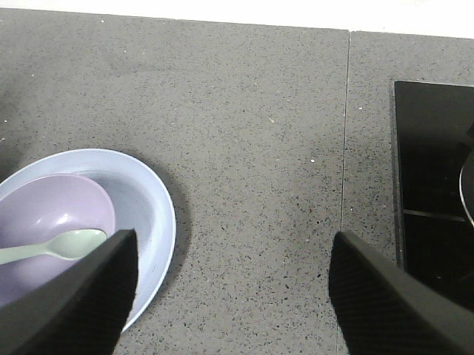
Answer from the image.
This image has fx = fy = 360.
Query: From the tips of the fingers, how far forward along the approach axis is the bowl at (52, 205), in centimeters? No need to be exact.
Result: 26
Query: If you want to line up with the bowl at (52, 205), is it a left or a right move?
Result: left
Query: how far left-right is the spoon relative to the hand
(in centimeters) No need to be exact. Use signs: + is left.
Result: 17
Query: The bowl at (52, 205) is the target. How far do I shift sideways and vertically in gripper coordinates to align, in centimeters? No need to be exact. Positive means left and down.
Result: [20, 11]
